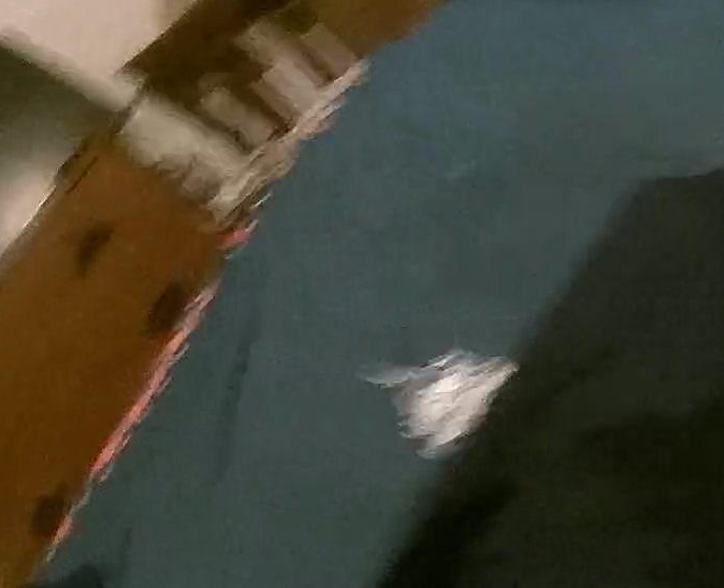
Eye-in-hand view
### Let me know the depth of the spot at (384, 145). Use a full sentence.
The z-distance from the camera to the spot at (384, 145) is 43.0 cm.

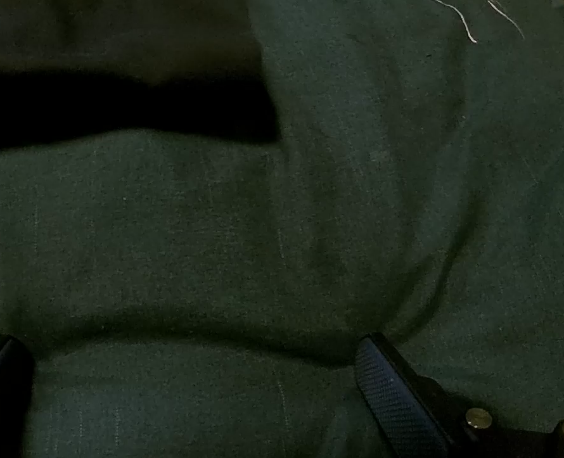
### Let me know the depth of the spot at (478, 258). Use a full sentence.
The z-distance from the camera to the spot at (478, 258) is 10.9 cm.

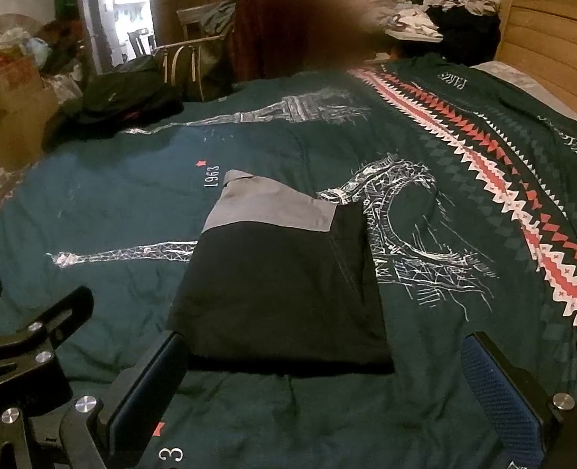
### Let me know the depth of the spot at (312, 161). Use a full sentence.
The z-distance from the camera to the spot at (312, 161) is 67.9 cm.

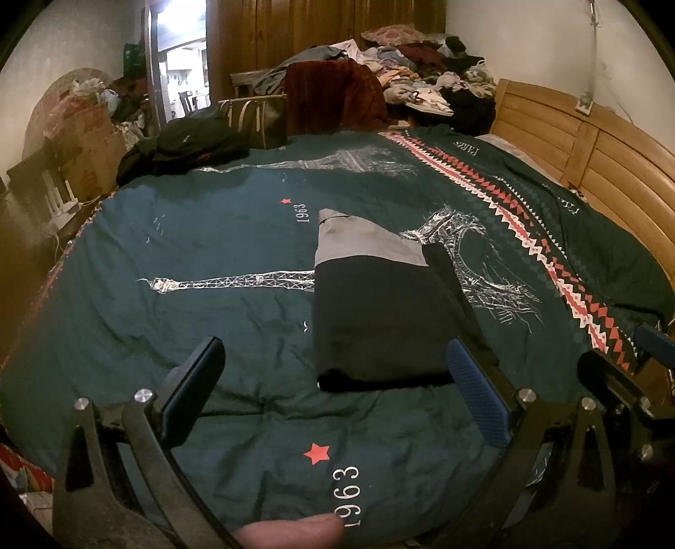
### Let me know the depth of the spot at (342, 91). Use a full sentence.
The z-distance from the camera to the spot at (342, 91) is 122.2 cm.

